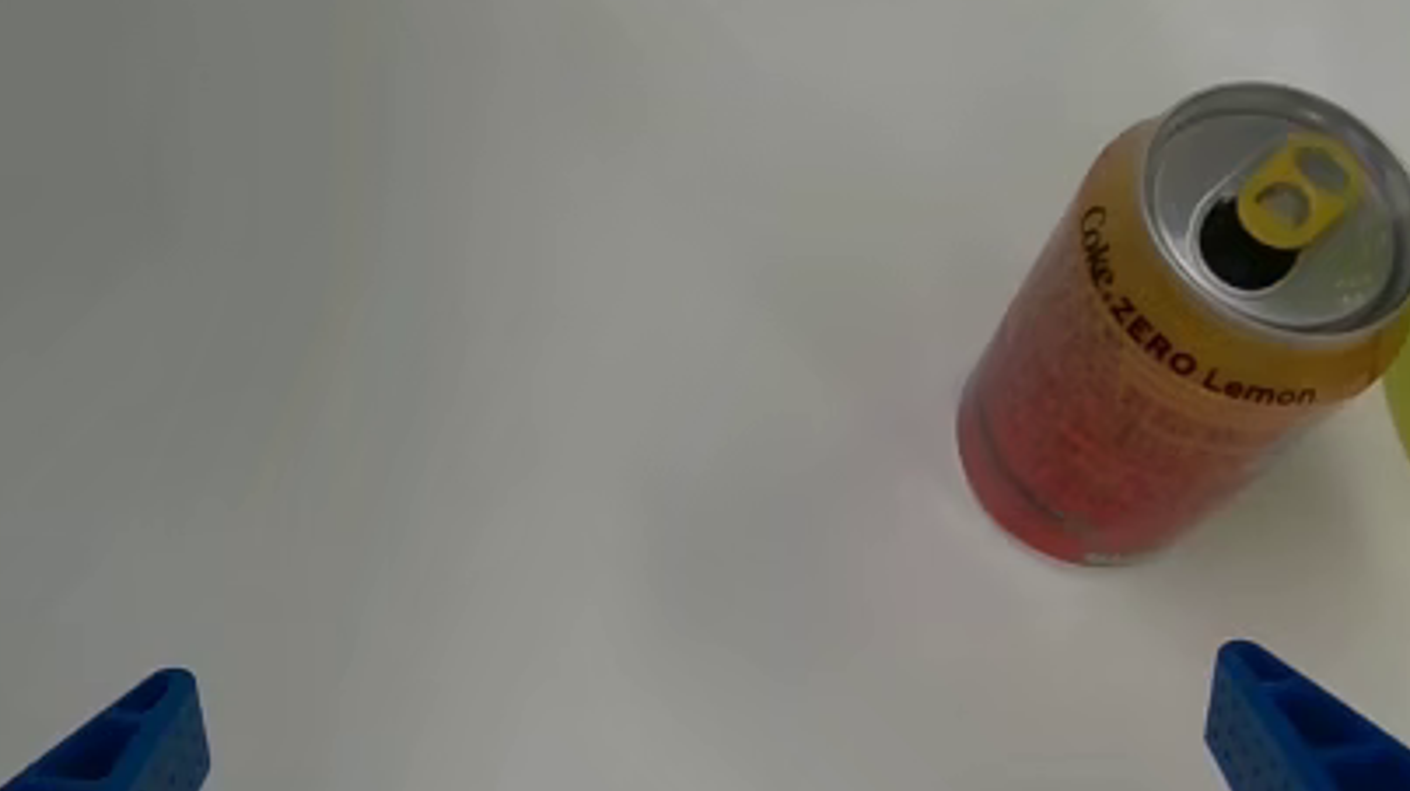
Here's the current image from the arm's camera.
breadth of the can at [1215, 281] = 6.0 cm
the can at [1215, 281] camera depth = 24.2 cm
